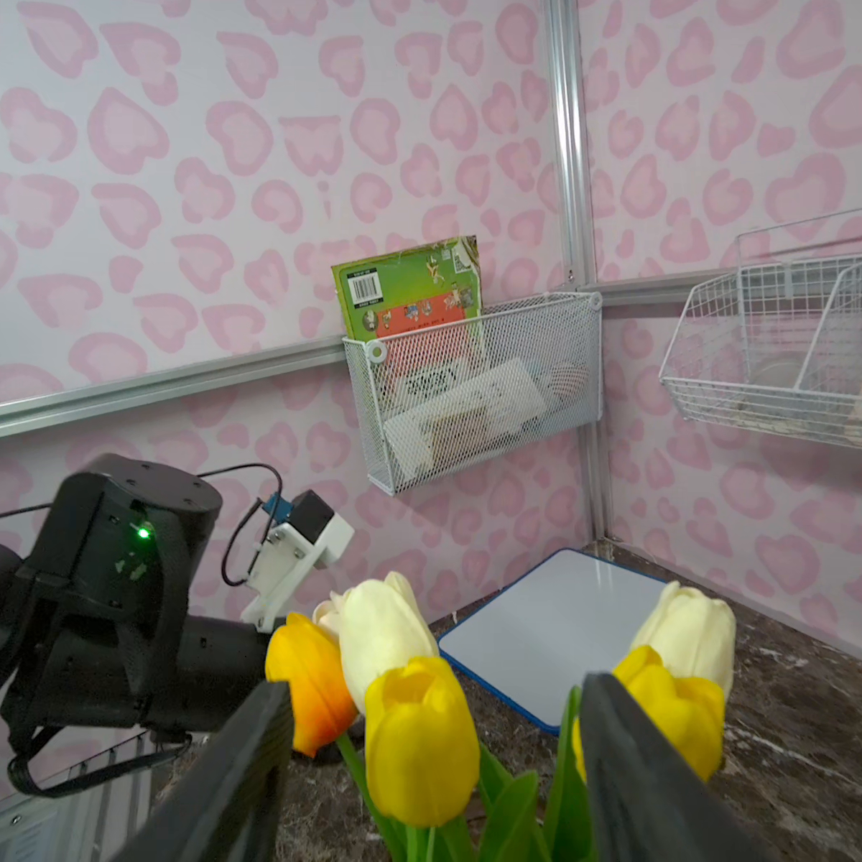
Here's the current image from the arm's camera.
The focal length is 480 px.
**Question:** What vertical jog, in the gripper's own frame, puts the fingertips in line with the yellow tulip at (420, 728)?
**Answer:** That's 36 millimeters down, gripper frame.

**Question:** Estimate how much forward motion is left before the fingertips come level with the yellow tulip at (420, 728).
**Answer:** Estimated 20 millimeters.

